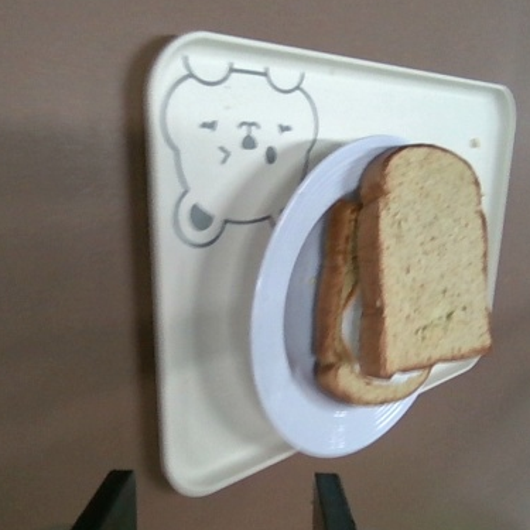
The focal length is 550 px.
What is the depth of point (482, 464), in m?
0.644
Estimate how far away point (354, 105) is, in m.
0.372
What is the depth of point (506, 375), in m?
0.637
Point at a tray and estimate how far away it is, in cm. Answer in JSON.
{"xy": [246, 115], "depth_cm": 31.5}
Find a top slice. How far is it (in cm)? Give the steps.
Position in the image: (421, 228)
Endpoints: (416, 144), (426, 366)
Span in pixels = √((426 − 416)² + (366 − 144)²) = 222 px
Real span ≈ 14.1 cm
Depth = focal length × real span / span in pixels = 550 × 14.1 / 222 = 34.9 cm
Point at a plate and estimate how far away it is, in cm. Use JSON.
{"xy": [328, 427], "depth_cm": 38.4}
